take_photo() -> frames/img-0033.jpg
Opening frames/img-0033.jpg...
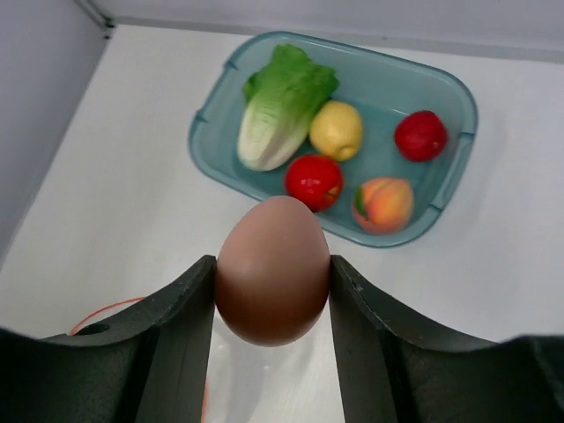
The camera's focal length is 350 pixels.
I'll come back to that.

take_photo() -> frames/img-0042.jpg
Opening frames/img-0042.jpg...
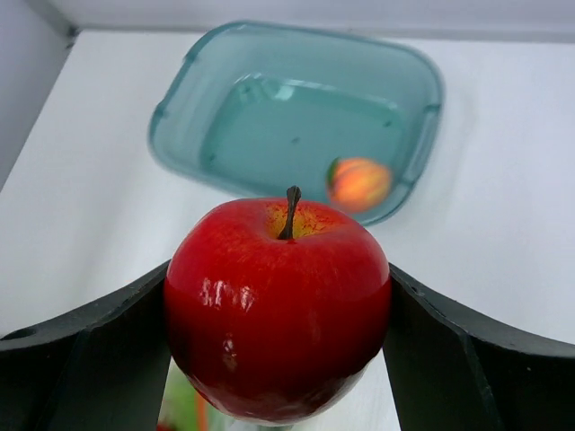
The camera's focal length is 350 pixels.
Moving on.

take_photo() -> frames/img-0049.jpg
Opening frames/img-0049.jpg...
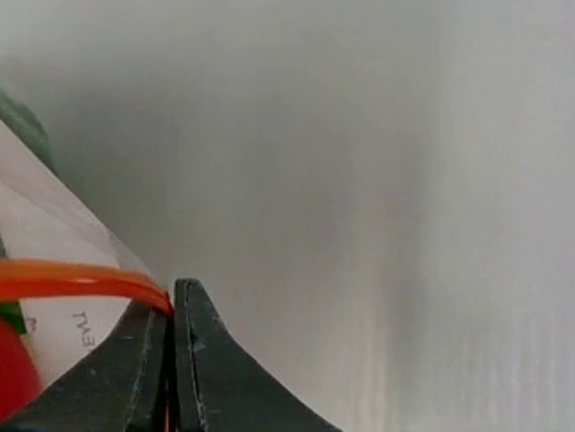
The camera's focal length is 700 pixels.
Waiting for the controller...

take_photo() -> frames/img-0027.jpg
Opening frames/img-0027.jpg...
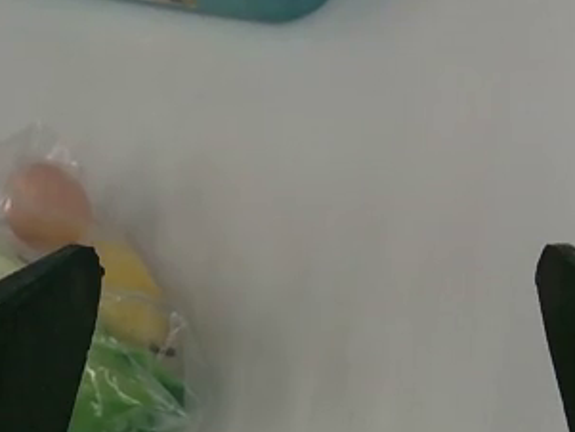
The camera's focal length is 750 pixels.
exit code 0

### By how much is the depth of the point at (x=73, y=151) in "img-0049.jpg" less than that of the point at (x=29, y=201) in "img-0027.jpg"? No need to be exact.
13 cm

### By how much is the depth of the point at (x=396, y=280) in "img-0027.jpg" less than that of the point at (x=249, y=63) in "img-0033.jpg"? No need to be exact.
8 cm

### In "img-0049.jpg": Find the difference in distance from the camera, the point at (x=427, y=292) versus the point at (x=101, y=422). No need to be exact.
17 cm

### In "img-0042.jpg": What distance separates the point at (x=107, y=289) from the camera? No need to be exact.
51 cm

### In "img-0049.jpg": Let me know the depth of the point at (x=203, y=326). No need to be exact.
11 cm

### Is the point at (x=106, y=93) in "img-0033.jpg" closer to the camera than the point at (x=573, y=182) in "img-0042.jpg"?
no

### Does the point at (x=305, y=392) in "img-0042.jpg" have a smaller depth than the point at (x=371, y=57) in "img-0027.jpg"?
yes

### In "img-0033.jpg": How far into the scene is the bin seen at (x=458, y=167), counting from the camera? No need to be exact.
40 cm

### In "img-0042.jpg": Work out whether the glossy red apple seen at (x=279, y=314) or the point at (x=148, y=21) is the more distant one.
the point at (x=148, y=21)

